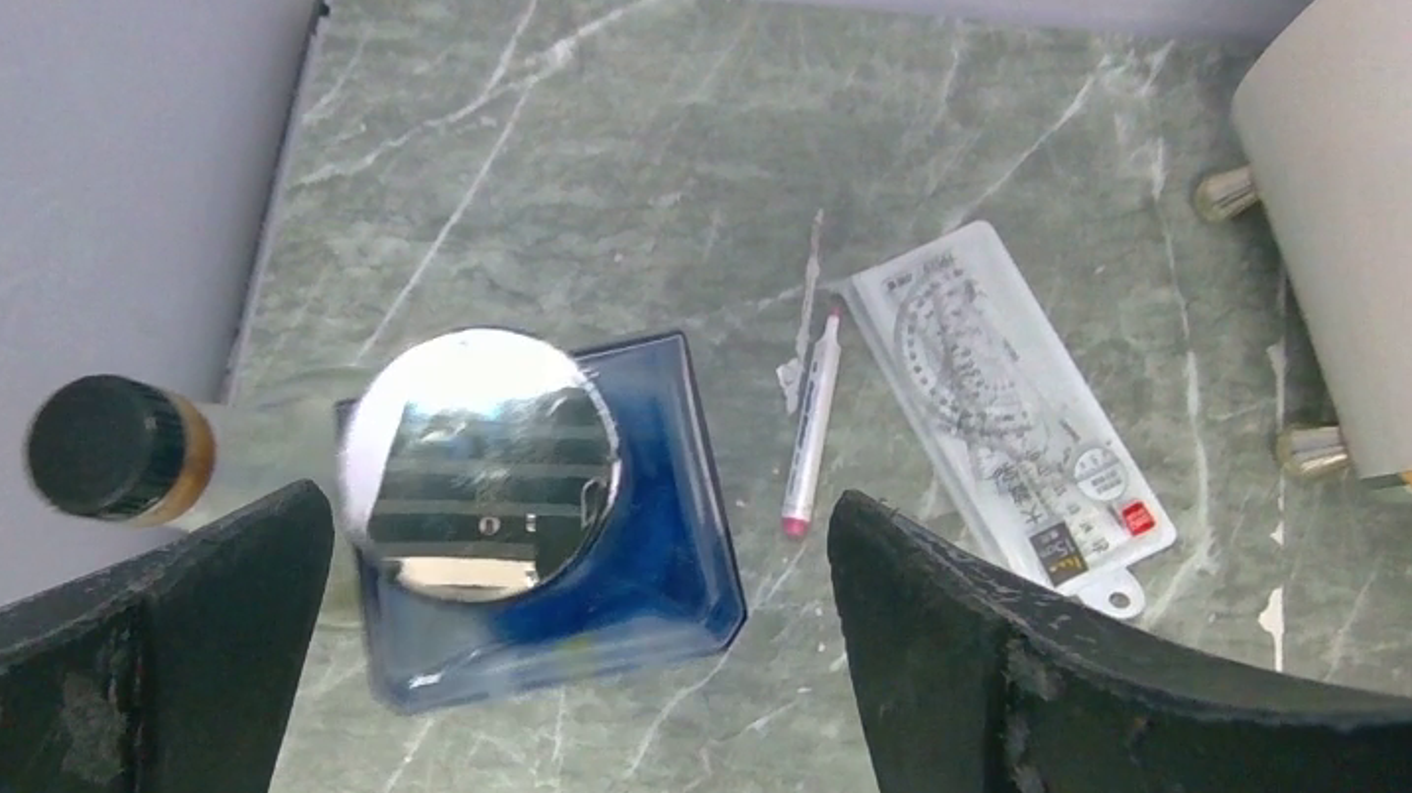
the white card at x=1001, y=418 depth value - 15.6 inches.
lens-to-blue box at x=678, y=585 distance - 5.3 inches.
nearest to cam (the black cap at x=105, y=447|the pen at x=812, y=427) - The black cap.
